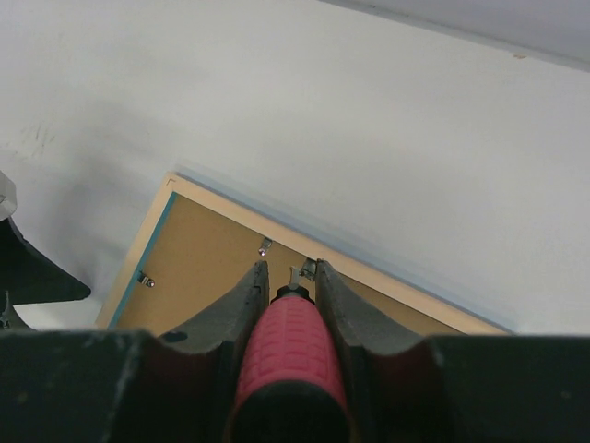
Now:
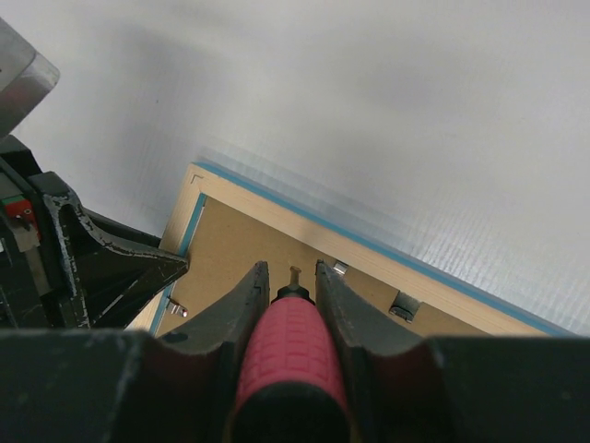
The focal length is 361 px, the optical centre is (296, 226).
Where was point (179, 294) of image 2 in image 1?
[148, 269]
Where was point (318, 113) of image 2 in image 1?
[256, 143]
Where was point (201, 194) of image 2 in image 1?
[173, 192]
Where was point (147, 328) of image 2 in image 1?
[121, 294]
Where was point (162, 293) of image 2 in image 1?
[136, 267]
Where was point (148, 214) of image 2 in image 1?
[132, 211]
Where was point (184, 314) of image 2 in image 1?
[152, 285]
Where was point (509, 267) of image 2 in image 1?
[380, 243]
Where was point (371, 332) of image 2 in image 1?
on the gripper
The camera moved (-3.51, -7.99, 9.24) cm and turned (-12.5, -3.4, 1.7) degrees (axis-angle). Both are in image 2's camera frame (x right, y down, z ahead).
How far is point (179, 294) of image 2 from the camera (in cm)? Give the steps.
Match in image 1: (148, 269)
Lens distortion: small
With the camera's turn undone = (148, 269) rotated by (12.5, 3.4, -1.7) degrees = (173, 194)
Disparity in y = 194 - 294 = -100 px
Pixels from centre = 194 - 226 = -32 px
Depth = (focal length * move down - pixels from centre * move ahead) / disparity = (361 * (-7.99) - (-32) * 9.24) / (-100) = (-2884.39 - (-295.68)) / (-100) = -2588.71 / (-100) = 25.9 cm
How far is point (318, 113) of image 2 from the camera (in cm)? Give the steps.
Match in image 1: (256, 143)
Lens distortion: small
With the camera's turn undone = (256, 143) rotated by (12.5, 3.4, -1.7) degrees = (272, 56)
Disparity in y = 56 - 113 = -57 px
Pixels from centre = 56 - 226 = -170 px
Depth = (focal length * move down - pixels from centre * move ahead) / disparity = (361 * (-7.99) - (-170) * 9.24) / (-57) = (-2884.39 - (-1570.8)) / (-57) = -1313.59 / (-57) = 23.0 cm
